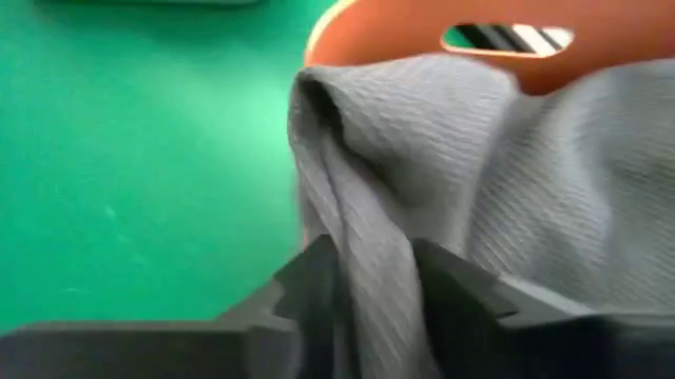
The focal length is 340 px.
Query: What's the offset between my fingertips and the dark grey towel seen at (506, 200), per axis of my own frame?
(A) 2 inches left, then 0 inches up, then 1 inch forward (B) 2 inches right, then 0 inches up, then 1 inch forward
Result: (B)
